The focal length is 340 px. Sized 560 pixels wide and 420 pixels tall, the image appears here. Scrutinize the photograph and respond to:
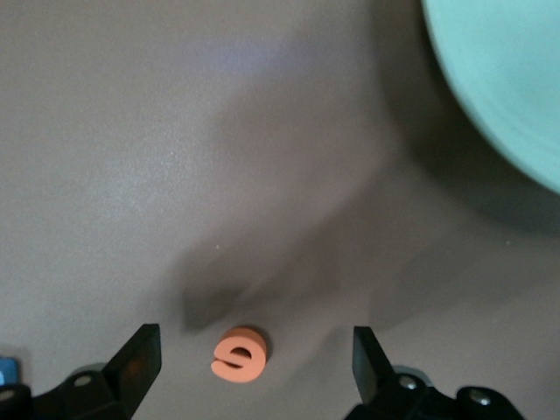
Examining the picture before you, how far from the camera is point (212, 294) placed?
0.16m

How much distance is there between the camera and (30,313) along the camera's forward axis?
16.5cm

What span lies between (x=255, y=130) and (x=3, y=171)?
115 millimetres

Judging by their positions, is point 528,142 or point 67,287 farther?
point 67,287

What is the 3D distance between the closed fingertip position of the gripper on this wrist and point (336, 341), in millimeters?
38

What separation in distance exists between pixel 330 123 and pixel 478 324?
12.1 cm

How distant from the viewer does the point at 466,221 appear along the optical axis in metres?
0.15

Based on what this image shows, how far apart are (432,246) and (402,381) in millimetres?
70

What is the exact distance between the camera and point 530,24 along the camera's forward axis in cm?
12.9

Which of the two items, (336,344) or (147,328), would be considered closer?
(147,328)

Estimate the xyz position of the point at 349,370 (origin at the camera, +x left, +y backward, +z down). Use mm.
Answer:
(-34, -170, 80)

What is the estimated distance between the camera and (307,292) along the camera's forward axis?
0.529 feet

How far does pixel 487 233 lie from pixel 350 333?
0.08 meters

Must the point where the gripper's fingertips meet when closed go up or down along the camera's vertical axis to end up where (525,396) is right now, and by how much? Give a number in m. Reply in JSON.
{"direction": "down", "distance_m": 0.035}

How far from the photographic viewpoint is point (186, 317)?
0.540 ft

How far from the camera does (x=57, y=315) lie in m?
0.17

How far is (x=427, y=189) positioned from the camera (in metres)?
0.15

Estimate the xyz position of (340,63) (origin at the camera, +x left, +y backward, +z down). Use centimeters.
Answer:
(-2.4, -13.9, -6.1)

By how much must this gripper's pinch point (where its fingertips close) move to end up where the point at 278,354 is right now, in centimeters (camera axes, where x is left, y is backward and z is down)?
(-0.9, -0.5, 1.2)

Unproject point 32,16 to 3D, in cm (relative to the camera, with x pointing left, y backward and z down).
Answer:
(10.1, -13.7, -7.9)

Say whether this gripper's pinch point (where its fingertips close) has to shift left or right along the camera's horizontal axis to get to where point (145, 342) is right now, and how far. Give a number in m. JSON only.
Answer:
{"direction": "left", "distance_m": 0.043}

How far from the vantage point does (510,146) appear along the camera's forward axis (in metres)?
0.12

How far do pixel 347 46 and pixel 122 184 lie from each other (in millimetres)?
114

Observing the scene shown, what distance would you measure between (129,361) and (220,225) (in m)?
0.07
